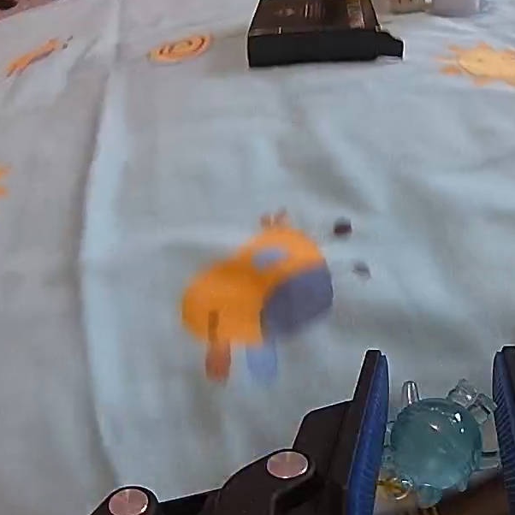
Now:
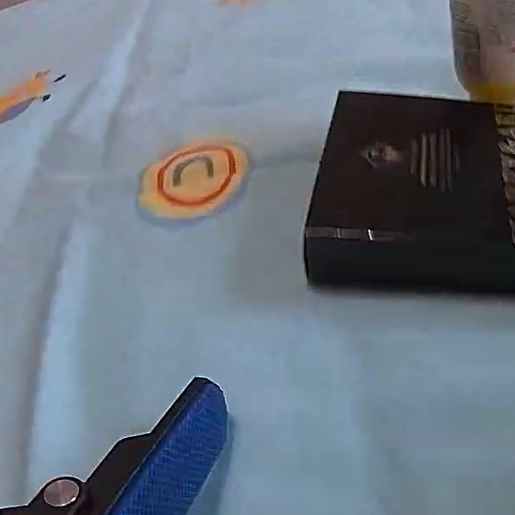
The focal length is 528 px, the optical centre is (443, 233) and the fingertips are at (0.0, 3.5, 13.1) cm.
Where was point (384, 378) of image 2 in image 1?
[292, 88]
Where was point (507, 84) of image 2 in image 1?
out of view
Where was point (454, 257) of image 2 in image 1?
[323, 38]
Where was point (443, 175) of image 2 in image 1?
[317, 14]
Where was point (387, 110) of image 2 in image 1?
out of view
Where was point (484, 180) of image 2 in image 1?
[338, 13]
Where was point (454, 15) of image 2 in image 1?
out of view
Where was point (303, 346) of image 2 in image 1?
[249, 84]
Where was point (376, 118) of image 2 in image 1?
[281, 2]
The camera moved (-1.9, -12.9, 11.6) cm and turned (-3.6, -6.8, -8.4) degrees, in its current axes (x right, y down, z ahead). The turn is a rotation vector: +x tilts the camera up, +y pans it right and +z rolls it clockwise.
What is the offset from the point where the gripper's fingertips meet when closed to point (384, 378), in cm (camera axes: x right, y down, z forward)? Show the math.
Same point in image 1: (292, 88)
Lens distortion: noticeable, but triangulation still works here
Corrected for the turn = (292, 88) rotated by (3.6, 6.8, 8.4) degrees = (380, 40)
Disparity in y = 40 - 378 = -338 px
Pixels from centre = 40 - 233 = -193 px
Depth = (focal length · move down - pixels from centre · move ahead) / disparity = (528 · (-12.9) - (-193) · 11.6) / (-338) = (-6811.2 - (-2238.8)) / (-338) = -4572.4 / (-338) = 13.5 cm
Right of the camera = (x - centre x) · depth / focal length = (384 - 443) · 13.5 / 528 = -1.5 cm
Down from the camera = (y - centre y) · depth / focal length = (378 - 233) · 13.5 / 528 = 3.7 cm
From the fingertips = (right, down, depth) - fingertips = (-1.5, 3.7, 13.5) - (0.0, 3.5, 13.1) = (-1.5, 0.2, 0.4) cm
Would closing now pinch that exact spot? yes
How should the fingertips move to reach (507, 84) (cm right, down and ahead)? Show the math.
Same point in image 1: out of view, so can't triangulate
Depth ≈ 17.6 cm
Right of the camera = (x - centre x) · depth / focal length = (507 - 443) · 17.6 / 528 = 2.1 cm
Down from the camera = (y - centre y) · depth / focal length = (84 - 233) · 17.6 / 528 = -5.0 cm
From the fingertips = (right, down, depth) - fingertips = (2.1, -5.0, 17.6) - (0.0, 3.5, 13.1) = (2.1, -8.5, 4.5) cm
Would closing now pinch that exact spot? no
